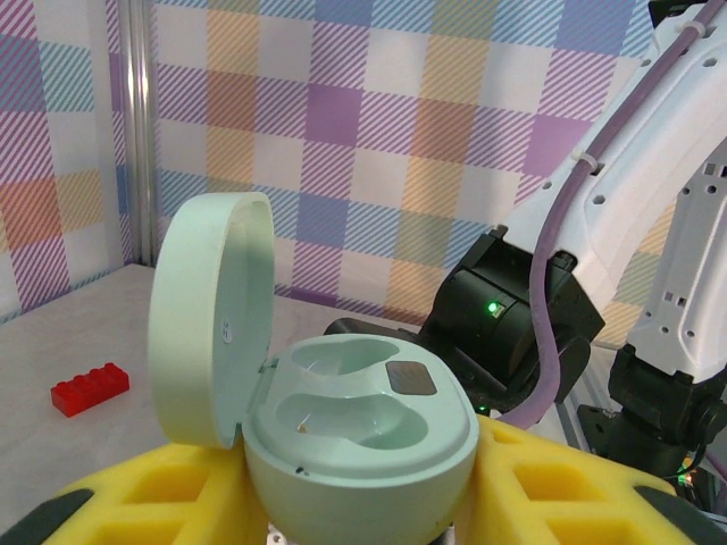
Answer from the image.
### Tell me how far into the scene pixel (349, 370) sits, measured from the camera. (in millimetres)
96 mm

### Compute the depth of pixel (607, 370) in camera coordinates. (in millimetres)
656 mm

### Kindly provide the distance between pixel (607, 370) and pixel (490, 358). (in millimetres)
523 mm

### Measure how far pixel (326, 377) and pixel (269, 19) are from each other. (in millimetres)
744 mm

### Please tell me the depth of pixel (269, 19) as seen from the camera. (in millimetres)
687 mm

